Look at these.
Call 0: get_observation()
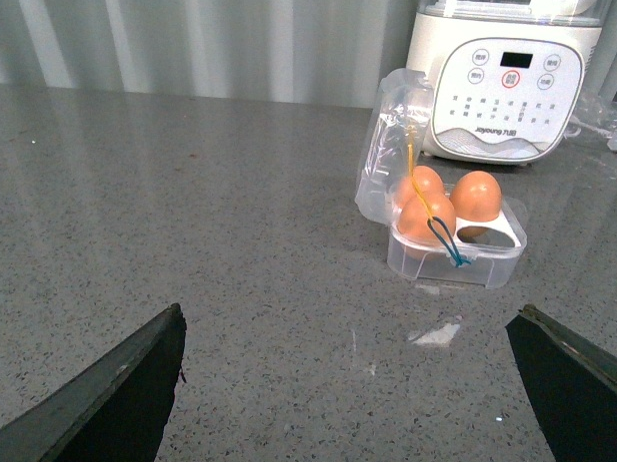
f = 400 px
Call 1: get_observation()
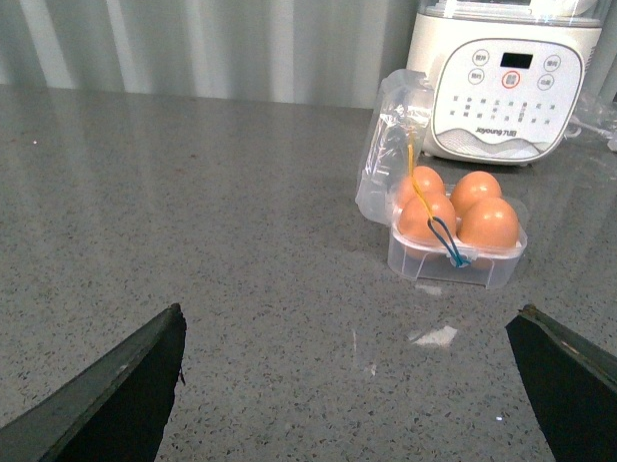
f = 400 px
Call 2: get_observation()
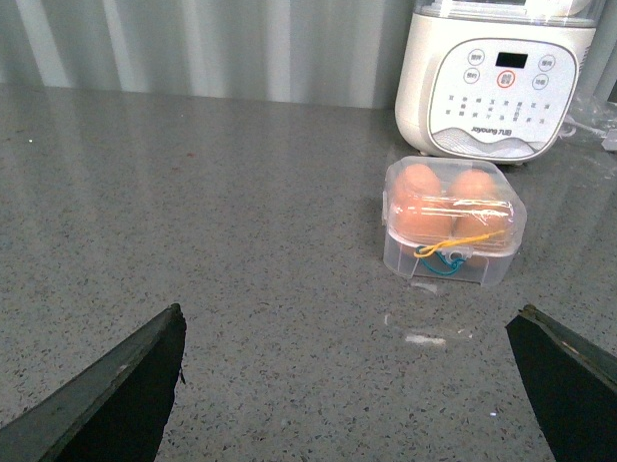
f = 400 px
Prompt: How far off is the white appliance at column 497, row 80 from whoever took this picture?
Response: around 17.3 inches

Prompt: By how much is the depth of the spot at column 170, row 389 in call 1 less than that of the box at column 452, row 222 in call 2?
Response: 7.8 inches

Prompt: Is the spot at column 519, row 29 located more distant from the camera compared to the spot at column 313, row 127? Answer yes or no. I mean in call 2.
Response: no

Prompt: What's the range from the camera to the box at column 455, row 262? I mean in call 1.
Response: around 11.4 inches

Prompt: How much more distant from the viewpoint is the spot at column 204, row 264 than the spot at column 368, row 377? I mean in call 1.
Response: around 3.4 inches

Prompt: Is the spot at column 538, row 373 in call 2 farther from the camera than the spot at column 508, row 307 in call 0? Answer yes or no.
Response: no

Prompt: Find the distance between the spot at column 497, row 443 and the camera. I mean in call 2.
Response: around 7.7 inches

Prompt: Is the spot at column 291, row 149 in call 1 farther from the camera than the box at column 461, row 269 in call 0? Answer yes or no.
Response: yes

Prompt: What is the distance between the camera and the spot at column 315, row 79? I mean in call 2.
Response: around 28.4 inches

